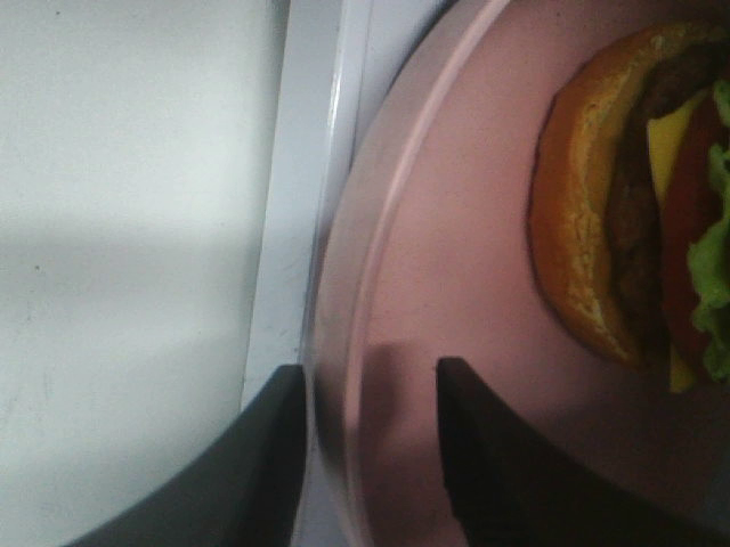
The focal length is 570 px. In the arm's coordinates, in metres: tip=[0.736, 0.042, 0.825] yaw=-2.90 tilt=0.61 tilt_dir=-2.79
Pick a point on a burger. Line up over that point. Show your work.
Burger: pixel (616, 204)
Spot straight below the gripper: (282, 336)
Gap right in the picture ≈ 0.074 m
Gap up in the picture ≈ 0.034 m
Picture right, in the arm's axes = (cos(yaw), sin(yaw)) = (cos(-2.90), sin(-2.90)) = (-0.971, -0.239)
Picture up, in the arm's axes = (-sin(yaw), cos(yaw)) = (0.239, -0.971)
Move = gap right × picture right + gap up × picture up = 0.074 × (-0.971, -0.239) + 0.034 × (0.239, -0.971) = (-0.064, -0.051) m
New position = tip + move = (0.736, 0.042) + (-0.064, -0.051) = (0.672, -0.009) m
Length of the move = √((-0.064)² + (-0.051)²) = 0.082 m
Lined up already (within 0.02 m)? 0.082 ≥ 0.02, so no
